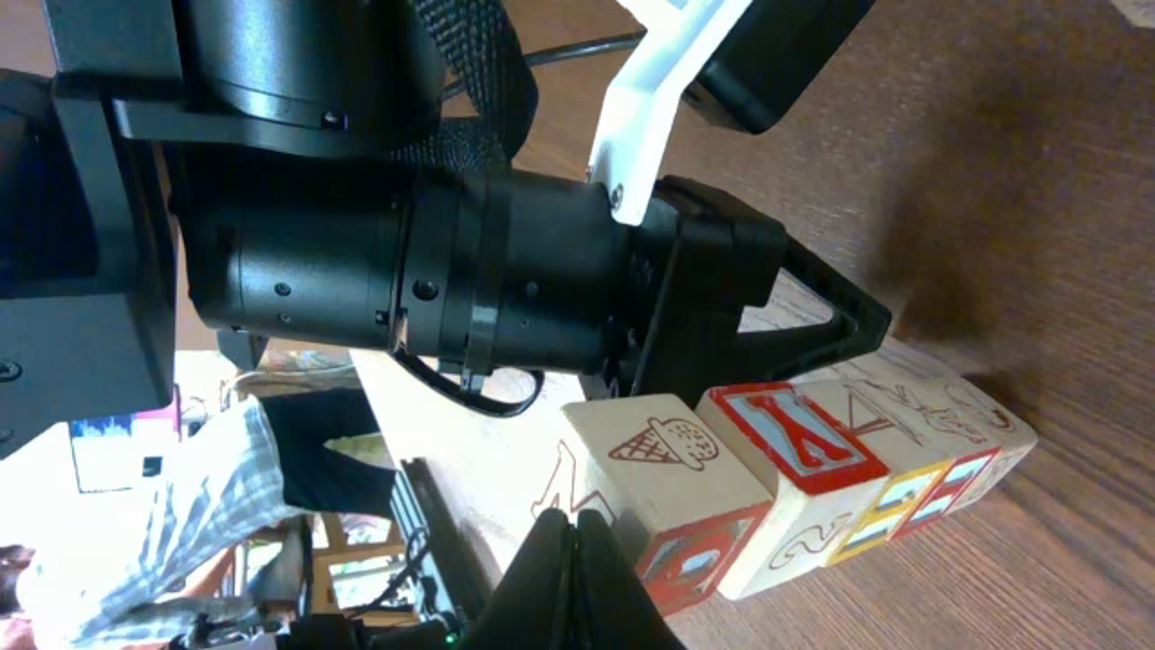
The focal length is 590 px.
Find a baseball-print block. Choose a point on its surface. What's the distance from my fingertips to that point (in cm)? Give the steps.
Where the fingertips would meet: pixel (571, 538), depth ~ 9.5 cm
Baseball-print block: pixel (813, 463), depth ~ 11.8 cm
Forward = object depth - fingertip depth = 11.8 - 9.5 = 2.3 cm
Right of the fingertips ~ 4.9 cm
Down from the fingertips ~ -0.7 cm
Straight-line distance = sqrt(forward**2 + right**2 + down**2) = sqrt(2.3**2 + 4.9**2 + (-0.7)**2) = 5.5 cm
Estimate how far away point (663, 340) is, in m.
0.14
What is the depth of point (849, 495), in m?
0.12
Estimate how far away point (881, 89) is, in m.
0.21
